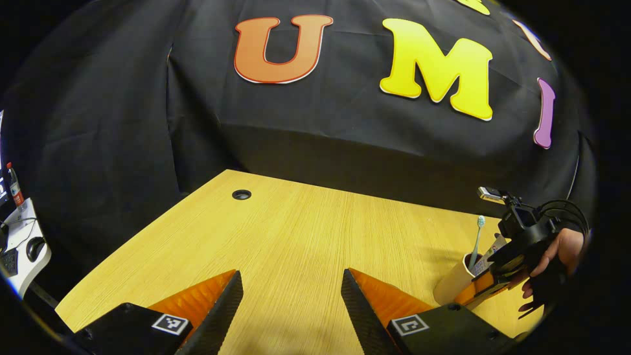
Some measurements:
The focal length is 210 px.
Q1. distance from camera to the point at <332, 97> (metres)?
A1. The point at <332, 97> sits about 0.49 metres away.

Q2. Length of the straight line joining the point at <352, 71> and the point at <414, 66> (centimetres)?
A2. approx 17 centimetres

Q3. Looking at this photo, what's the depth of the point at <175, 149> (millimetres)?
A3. 565 millimetres from the camera.

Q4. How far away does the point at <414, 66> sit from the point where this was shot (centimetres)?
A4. It's roughly 42 centimetres from the lens.

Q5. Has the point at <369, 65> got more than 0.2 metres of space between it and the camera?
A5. yes

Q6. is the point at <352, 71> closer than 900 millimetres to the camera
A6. yes

